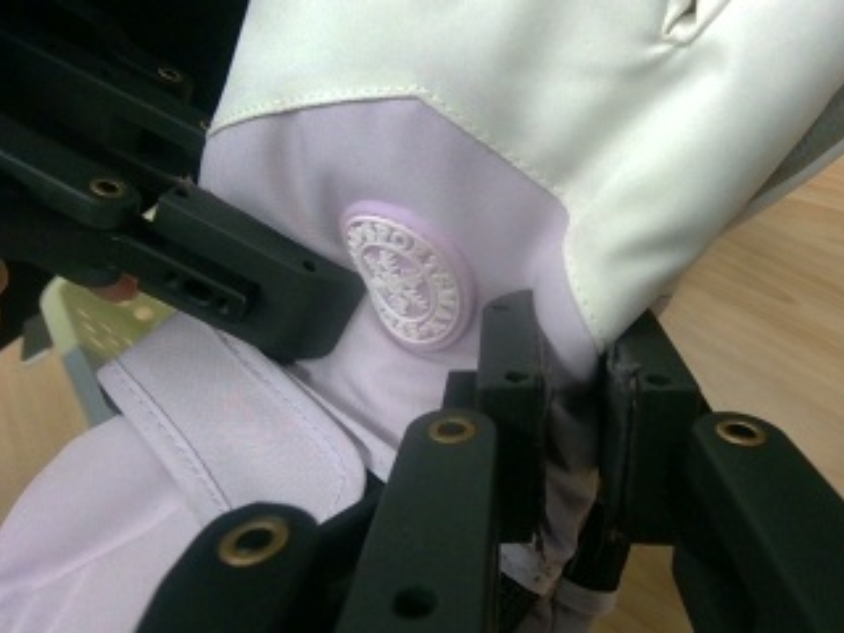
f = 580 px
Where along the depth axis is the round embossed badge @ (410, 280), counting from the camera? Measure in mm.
93 millimetres

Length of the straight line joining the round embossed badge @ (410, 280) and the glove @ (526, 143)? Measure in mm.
28 millimetres

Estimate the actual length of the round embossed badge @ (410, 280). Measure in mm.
25 millimetres

